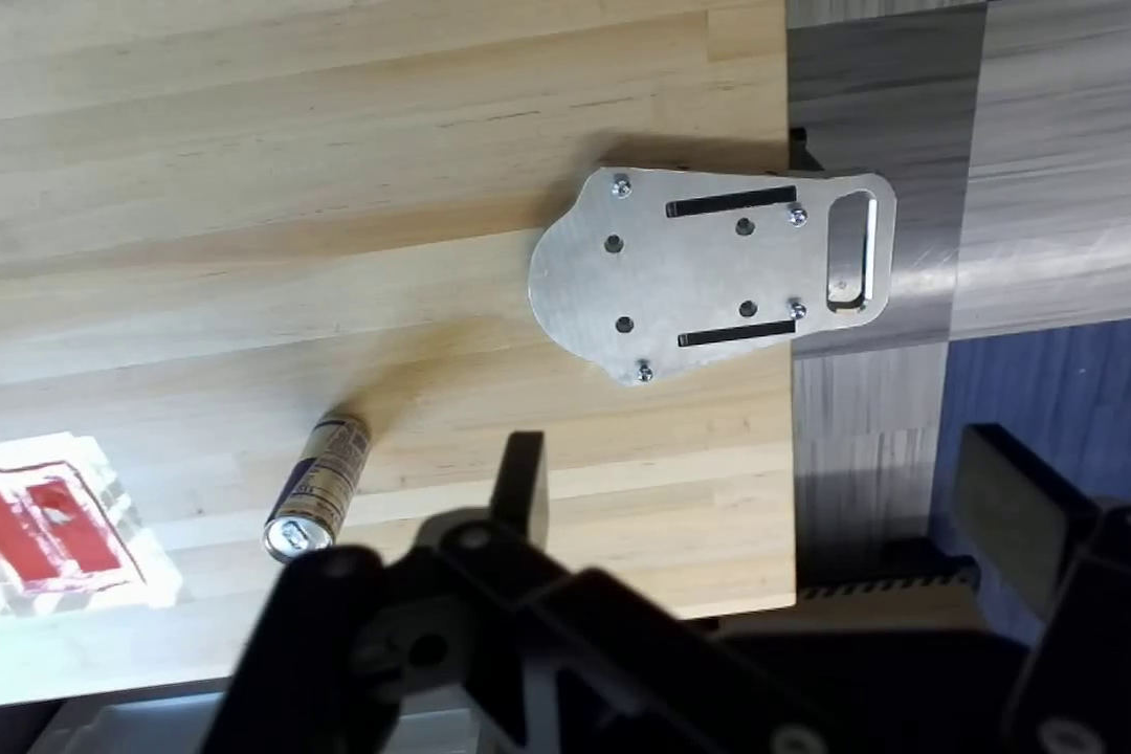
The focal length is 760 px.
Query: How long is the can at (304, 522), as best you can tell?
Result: Around 13.7 cm.
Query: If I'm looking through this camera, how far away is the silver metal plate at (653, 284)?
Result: Around 59.9 cm.
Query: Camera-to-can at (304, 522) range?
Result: Around 56.2 cm.
